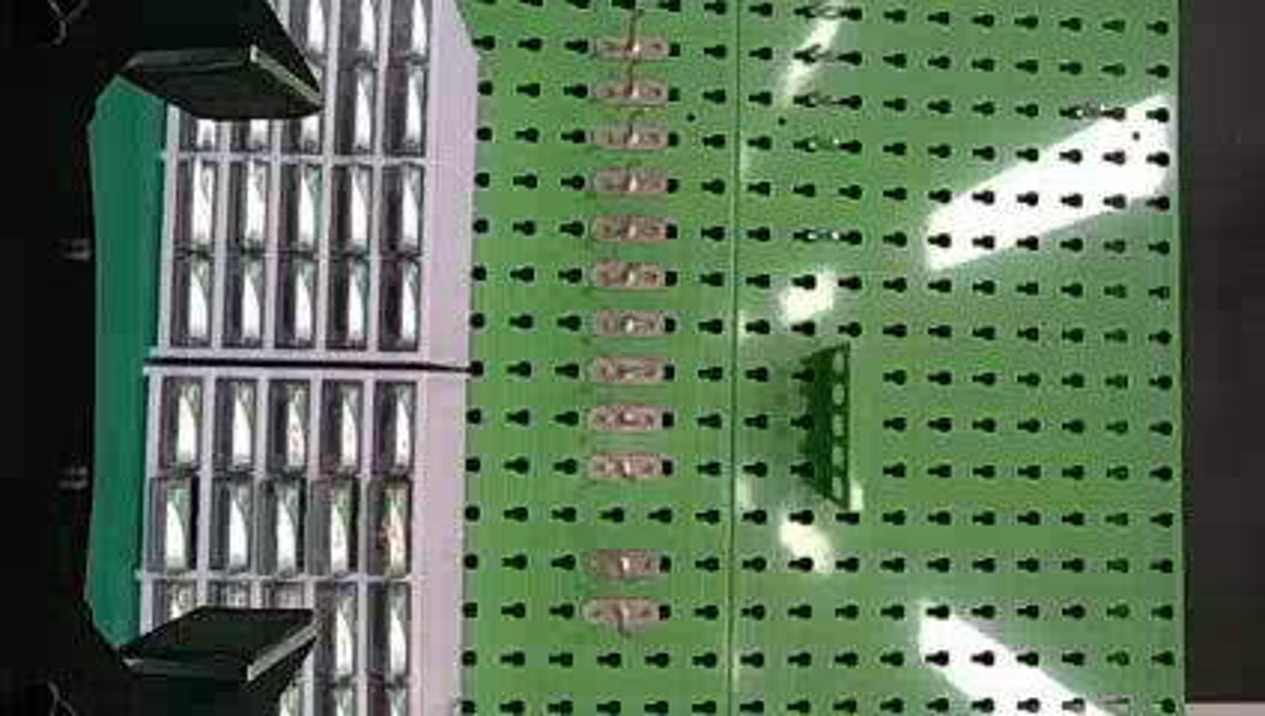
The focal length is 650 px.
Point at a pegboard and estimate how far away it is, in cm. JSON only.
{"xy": [902, 159], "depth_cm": 69.2}
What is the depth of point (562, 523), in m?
0.664
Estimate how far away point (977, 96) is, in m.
0.698
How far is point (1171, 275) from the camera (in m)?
0.697
